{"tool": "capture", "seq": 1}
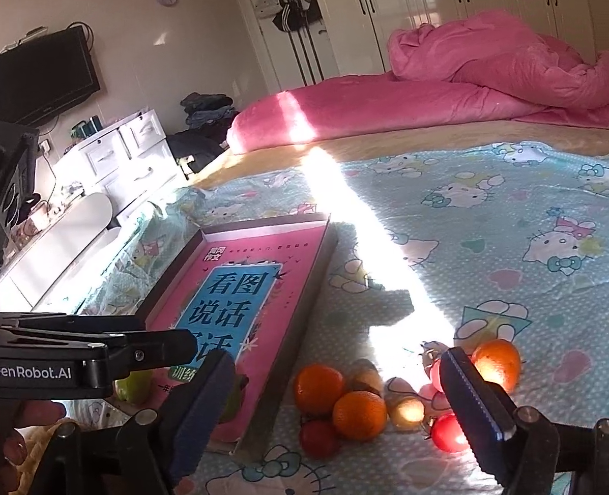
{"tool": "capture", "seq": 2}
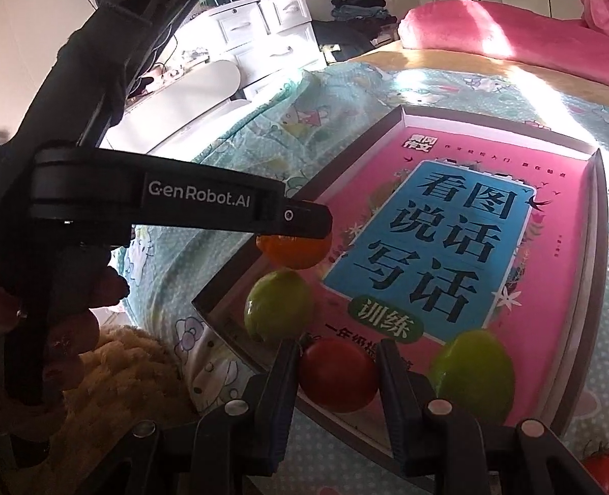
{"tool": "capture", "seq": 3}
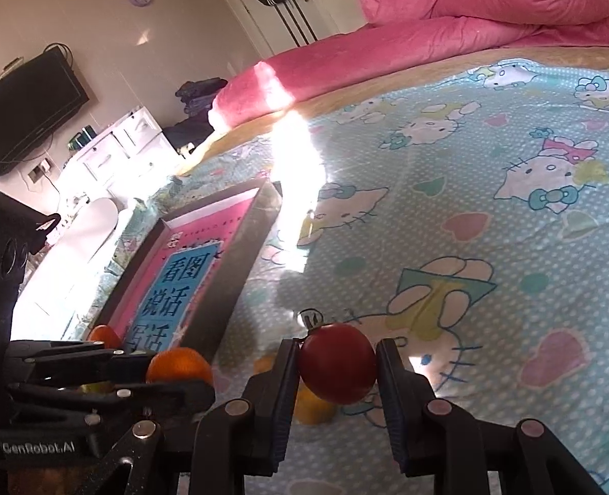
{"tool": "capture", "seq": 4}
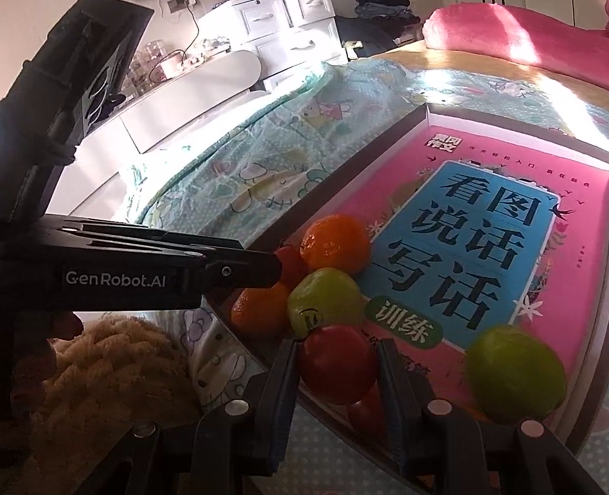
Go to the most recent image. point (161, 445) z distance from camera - 6.4 cm
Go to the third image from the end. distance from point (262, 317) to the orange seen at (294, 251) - 4.2 cm
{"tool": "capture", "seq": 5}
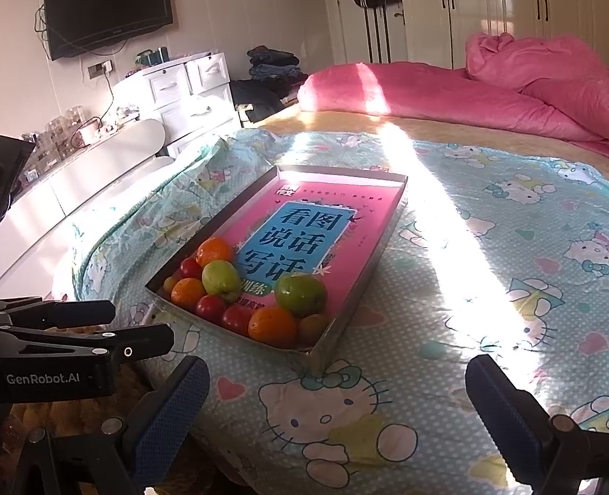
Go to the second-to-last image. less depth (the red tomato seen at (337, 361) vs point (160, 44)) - the red tomato seen at (337, 361)
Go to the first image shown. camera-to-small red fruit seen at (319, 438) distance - 18.9 cm
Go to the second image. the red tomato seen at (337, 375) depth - 10.1 cm
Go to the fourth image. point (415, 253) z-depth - 20.3 cm
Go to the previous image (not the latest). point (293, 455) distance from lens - 14.8 cm
